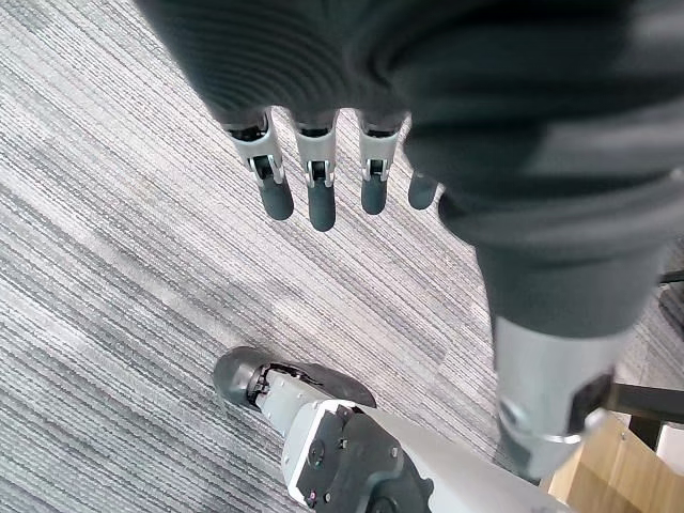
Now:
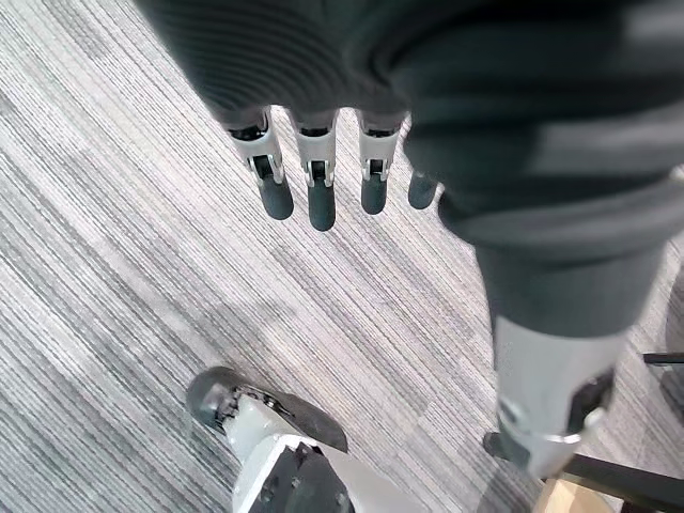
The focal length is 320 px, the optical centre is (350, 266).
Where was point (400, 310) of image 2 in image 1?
[408, 267]
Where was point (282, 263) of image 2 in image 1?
[282, 235]
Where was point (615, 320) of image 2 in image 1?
on the gripper
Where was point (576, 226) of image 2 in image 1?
on the gripper
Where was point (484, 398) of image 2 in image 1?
hidden
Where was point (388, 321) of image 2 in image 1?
[397, 279]
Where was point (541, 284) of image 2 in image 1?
on the gripper
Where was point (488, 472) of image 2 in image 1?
hidden
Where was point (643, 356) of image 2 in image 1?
hidden
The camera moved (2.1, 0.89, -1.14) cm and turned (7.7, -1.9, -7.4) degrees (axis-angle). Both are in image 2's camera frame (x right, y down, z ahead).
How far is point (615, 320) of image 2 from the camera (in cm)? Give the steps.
In image 1: it moves with the camera, so can't triangulate
Depth ≈ 5.0 cm
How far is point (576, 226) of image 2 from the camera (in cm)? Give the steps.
In image 1: it moves with the camera, so can't triangulate
Depth ≈ 4.4 cm
